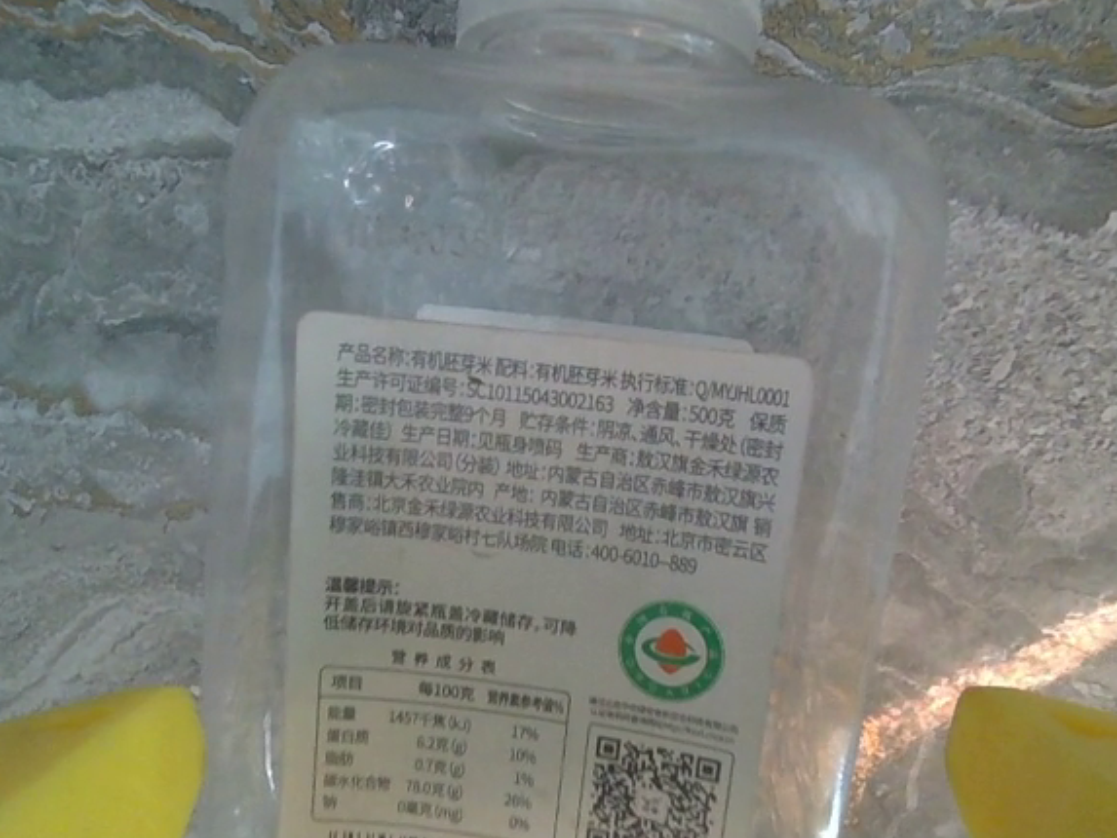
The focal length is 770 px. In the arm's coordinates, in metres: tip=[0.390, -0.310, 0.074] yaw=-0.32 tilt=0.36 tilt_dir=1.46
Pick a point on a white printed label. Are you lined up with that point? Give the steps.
White printed label: pixel (605, 700)
Going straight down, the gripper lands at: (572, 729)
Gap right in the image ≈ 0.004 m
Gap up in the image ≈ 0.004 m
Image right, in the arm's axes = (cos(yaw), sin(yaw)) = (cos(-0.32), sin(-0.32)) = (0.949, -0.315)
Image up, in the arm's axes = (-sin(yaw), cos(yaw)) = (0.315, 0.949)
Move = gap right × image right + gap up × image up = 0.004 × (0.949, -0.315) + 0.004 × (0.315, 0.949) = (0.005, 0.003) m
Goal = tip + move = (0.390, -0.310) + (0.005, 0.003) = (0.395, -0.307) m
Length of the move = √(0.005² + 0.003²) = 0.006 m
Lined up (within 0.02 m)? 0.006 < 0.02, so yes
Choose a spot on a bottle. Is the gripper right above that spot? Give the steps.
Bottle: pixel (583, 291)
Going straight down, the gripper lands at: (572, 729)
Gap right in the image ≈ -0.001 m
Gap up in the image ≈ 0.059 m
Image right, in the arm's axes = (cos(yaw), sin(yaw)) = (cos(-0.32), sin(-0.32)) = (0.949, -0.315)
Image up, in the arm's axes = (-sin(yaw), cos(yaw)) = (0.315, 0.949)
Move = gap right × image right + gap up × image up = -0.001 × (0.949, -0.315) + 0.059 × (0.315, 0.949) = (0.018, 0.056) m
Goal = tip + move = (0.390, -0.310) + (0.018, 0.056) = (0.408, -0.254) m
Length of the move = √(0.018² + 0.056²) = 0.059 m
Lined up (within 0.02 m)? 0.059 ≥ 0.02, so no
